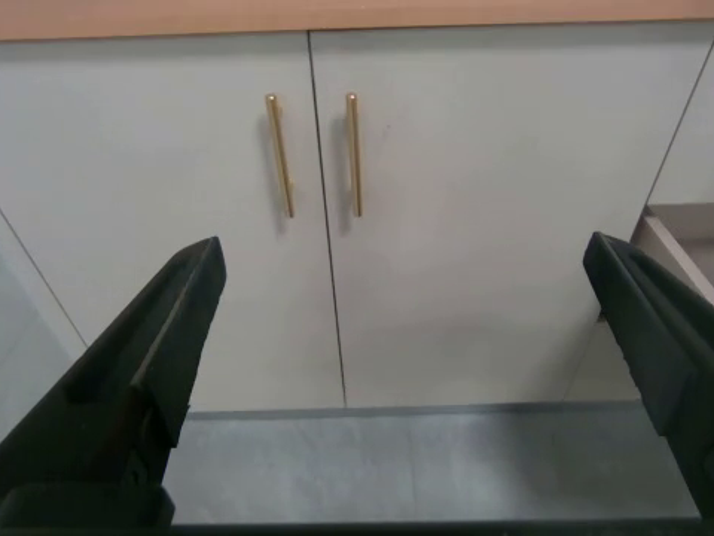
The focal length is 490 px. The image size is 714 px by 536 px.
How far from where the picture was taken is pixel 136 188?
55.6cm

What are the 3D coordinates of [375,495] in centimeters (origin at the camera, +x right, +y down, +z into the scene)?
(3.3, 40.6, 85.3)

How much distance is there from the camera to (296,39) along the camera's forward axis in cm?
45.6

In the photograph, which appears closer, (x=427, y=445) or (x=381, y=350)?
(x=381, y=350)

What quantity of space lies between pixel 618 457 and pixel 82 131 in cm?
99.6

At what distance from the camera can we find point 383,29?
45.0 centimetres

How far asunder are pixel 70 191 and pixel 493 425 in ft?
2.663

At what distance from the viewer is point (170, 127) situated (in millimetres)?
511

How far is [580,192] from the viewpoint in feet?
1.908

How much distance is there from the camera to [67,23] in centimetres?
43.4

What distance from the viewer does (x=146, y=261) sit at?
626mm

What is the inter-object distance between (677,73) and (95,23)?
0.564 m

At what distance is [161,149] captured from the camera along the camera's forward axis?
52.7cm

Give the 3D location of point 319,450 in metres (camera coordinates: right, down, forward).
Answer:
(-0.072, 0.348, 0.917)

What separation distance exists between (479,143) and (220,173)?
292mm

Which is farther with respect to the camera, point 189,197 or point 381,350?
point 381,350

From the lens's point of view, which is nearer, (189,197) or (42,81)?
(42,81)
